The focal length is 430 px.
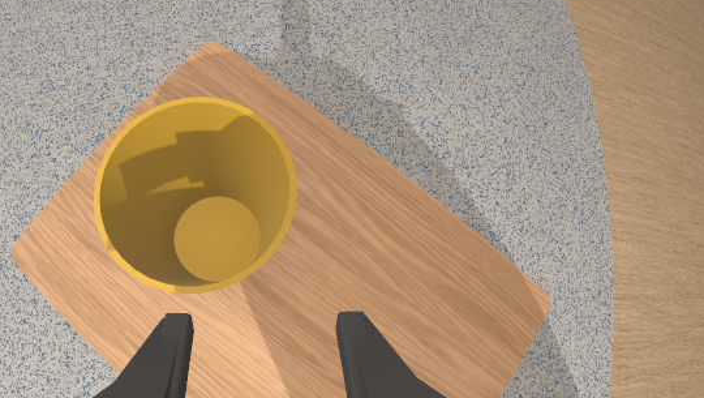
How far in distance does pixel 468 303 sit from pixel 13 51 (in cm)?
44.2

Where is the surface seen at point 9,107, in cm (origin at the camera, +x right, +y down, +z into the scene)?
(-28.3, -8.1, 27.2)

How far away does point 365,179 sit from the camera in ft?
1.010

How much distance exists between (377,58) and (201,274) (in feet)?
0.729

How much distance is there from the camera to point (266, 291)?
0.888 feet

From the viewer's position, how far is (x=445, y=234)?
307 millimetres

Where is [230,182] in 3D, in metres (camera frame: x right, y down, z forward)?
(-0.075, -0.011, 0.258)

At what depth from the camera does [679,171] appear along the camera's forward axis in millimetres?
1316

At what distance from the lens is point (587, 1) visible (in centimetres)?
148.5

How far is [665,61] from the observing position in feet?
4.938

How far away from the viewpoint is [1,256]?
0.781 ft

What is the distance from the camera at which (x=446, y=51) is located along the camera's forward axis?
364 mm

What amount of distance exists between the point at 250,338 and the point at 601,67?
5.251ft
